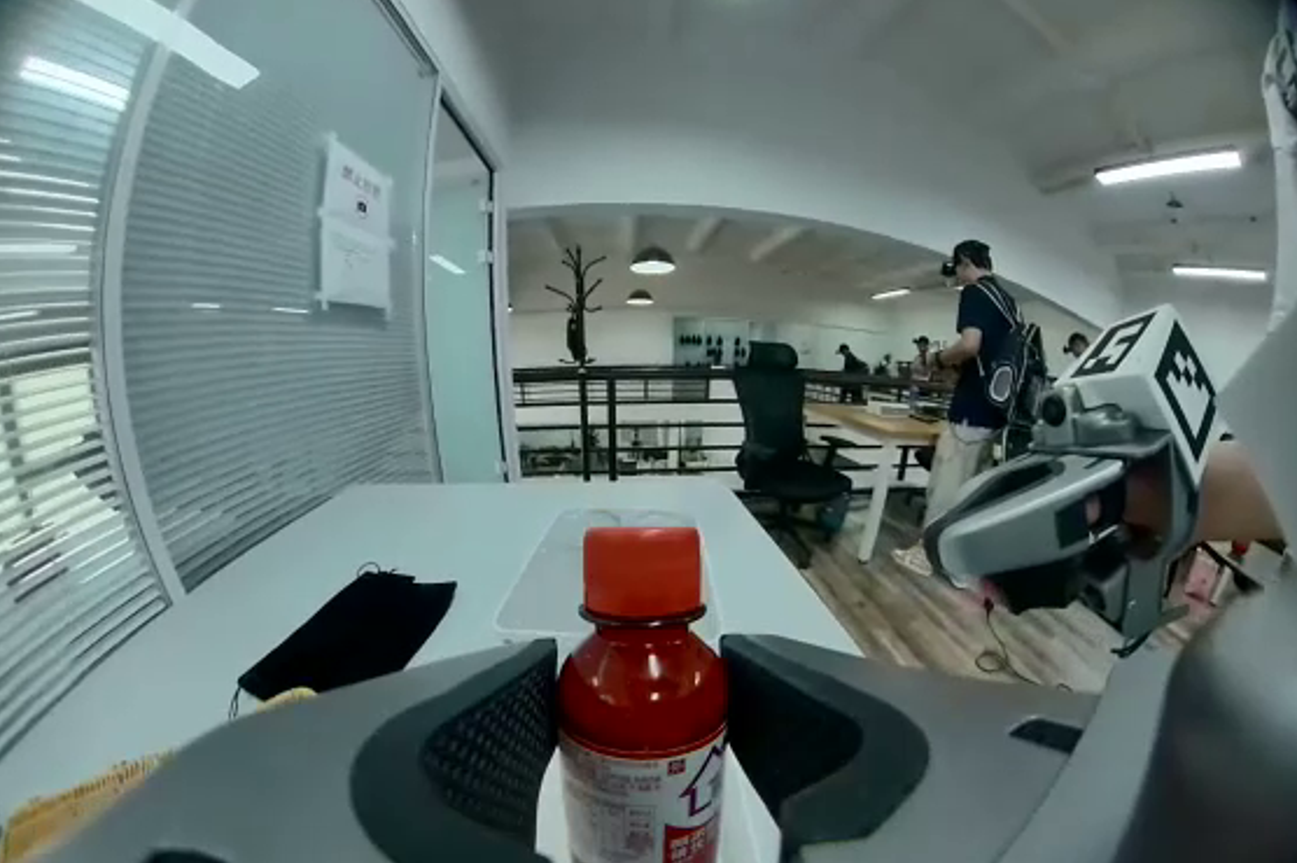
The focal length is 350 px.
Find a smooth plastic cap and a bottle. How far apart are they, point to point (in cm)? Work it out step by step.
Smooth plastic cap: at (638, 572), depth ≈ 7.7 cm
Bottle: at (642, 693), depth ≈ 7.1 cm
Gap in the image plane ≈ 2.7 cm
Depth gap = 7.7 − 7.1 = 0.6 cm
Total distance = √(gap in the image plane² + depth gap²) = √(2.7² + 0.6²) = 2.8 cm
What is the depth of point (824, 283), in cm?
404.2
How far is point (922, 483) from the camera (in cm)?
265.8
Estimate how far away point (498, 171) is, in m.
1.726
